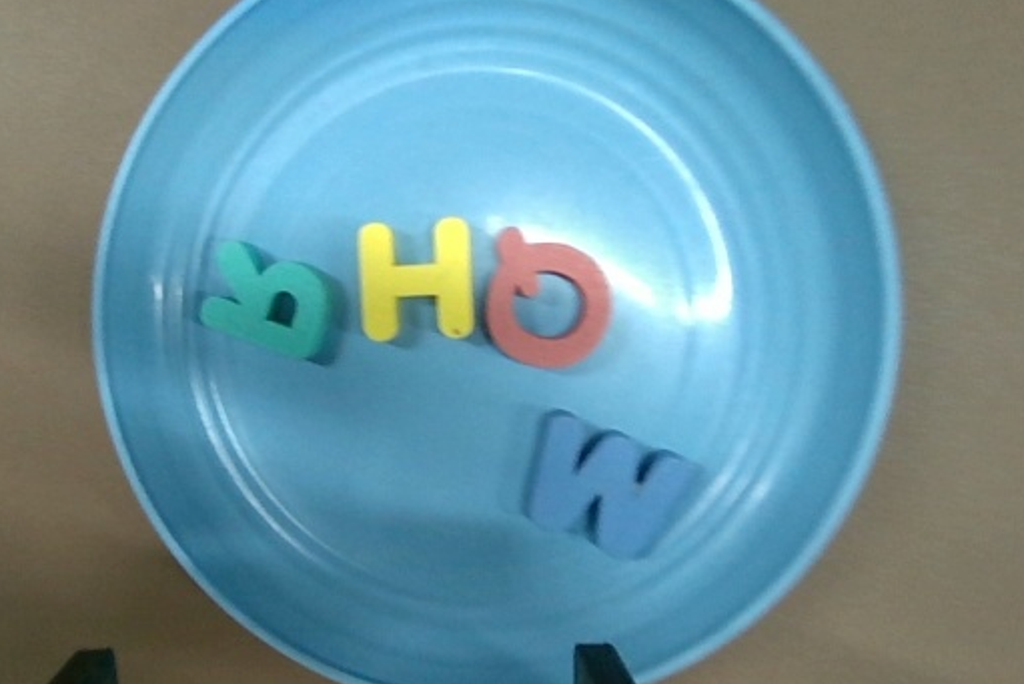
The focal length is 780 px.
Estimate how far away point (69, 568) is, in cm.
24.3
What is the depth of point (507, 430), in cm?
21.2
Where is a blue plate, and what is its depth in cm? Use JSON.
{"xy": [544, 75], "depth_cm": 20.0}
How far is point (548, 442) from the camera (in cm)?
20.6
